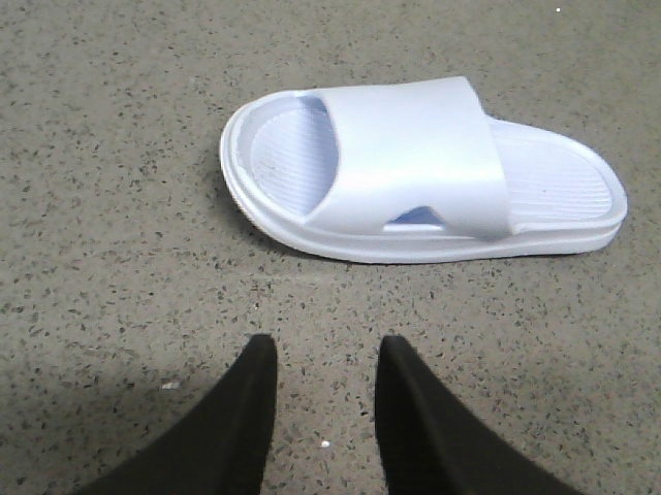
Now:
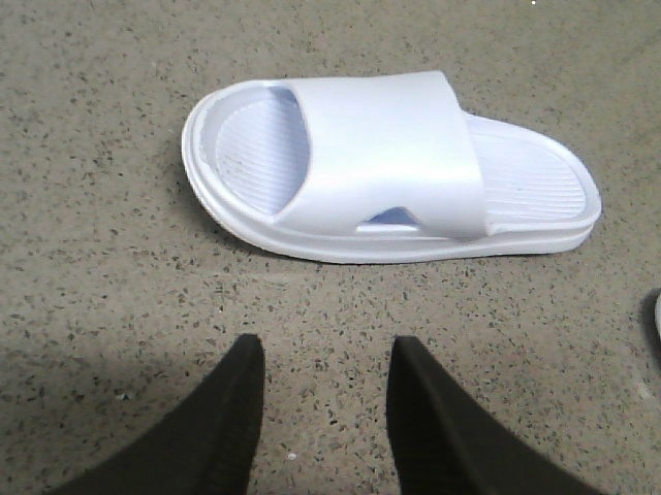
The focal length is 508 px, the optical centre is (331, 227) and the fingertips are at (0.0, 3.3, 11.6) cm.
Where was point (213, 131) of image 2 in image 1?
[248, 139]
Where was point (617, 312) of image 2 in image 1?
[646, 312]
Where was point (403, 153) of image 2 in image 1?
[427, 155]
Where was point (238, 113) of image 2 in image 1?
[271, 122]
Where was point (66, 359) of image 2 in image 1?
[118, 350]
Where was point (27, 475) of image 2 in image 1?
[85, 454]
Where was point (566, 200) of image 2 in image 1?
[592, 201]
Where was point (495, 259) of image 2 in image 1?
[521, 259]
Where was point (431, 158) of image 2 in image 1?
[454, 159]
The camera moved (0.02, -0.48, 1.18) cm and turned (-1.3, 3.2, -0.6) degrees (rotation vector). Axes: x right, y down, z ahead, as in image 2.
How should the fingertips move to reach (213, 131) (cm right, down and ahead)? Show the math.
Match in image 1: (248, 139)
Lens distortion: small
Corrected for the turn = (248, 139) rotated by (1.3, -3.2, 0.6) degrees = (219, 125)
Disparity in x = 219 - 213 = 6 px, too small to triangulate
Estimated depth ≈ 21.7 cm
Right of the camera = (x - centre x) · depth / focal length = (213 - 331) · 21.7 / 508 = -5.0 cm
Down from the camera = (y - centre y) · depth / focal length = (131 - 227) · 21.7 / 508 = -4.1 cm
Offset = (right, down, depth) - fingertips = (-5.0, -4.1, 21.7) - (0.0, 3.3, 11.6) = (-5.0, -7.4, 10.1) cm
Would the fingertips close on that exact spot? no
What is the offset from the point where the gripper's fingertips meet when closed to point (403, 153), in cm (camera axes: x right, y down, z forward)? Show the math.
Match in image 1: (427, 155)
Lens distortion: small
Corrected for the turn = (427, 155) rotated by (1.3, -3.2, 0.6) degrees = (399, 145)
Disparity in y = 145 - 153 = -8 px, too small to triangulate
Estimated depth ≈ 22.2 cm
Right of the camera = (x - centre x) · depth / focal length = (403 - 331) · 22.2 / 508 = 3.1 cm
Down from the camera = (y - centre y) · depth / focal length = (153 - 227) · 22.2 / 508 = -3.2 cm
Offset = (right, down, depth) - fingertips = (3.1, -3.2, 22.2) - (0.0, 3.3, 11.6) = (3.1, -6.5, 10.6) cm
Would the fingertips close on that exact spot? no
